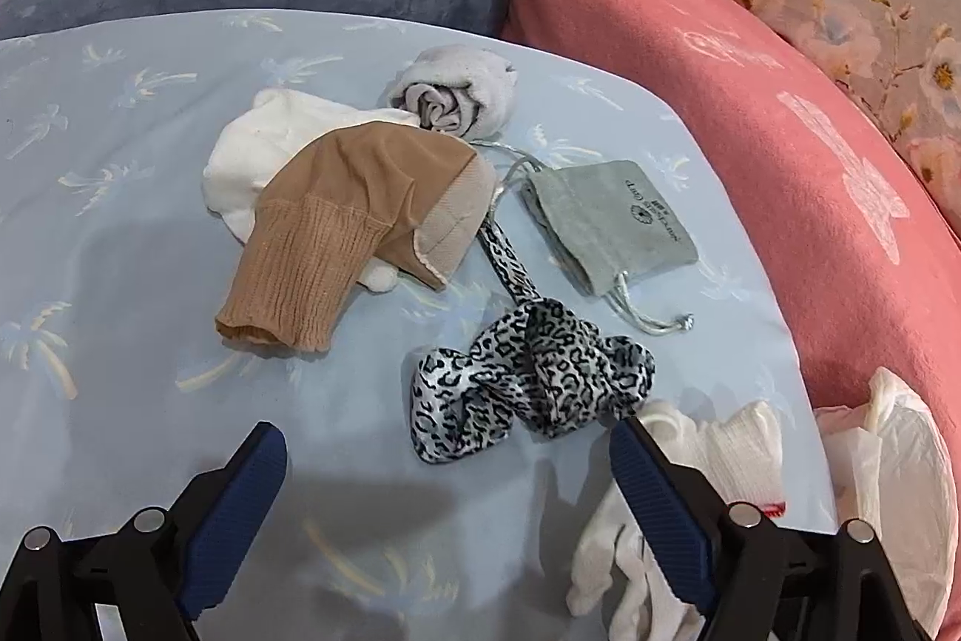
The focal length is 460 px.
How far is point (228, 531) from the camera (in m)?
0.074
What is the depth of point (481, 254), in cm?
19.5
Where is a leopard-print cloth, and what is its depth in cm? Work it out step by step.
Pixel: (528, 377)
Opposite edges: (428, 463), (567, 307)
Size in the image = sqrt((567 - 428)**2 + (463 - 307)**2) = 209 px
True size ~ 7.2 cm
Depth = focal length * true size / size in the image = 460 * 7.2 / 209 = 15.8 cm
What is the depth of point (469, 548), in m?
0.133
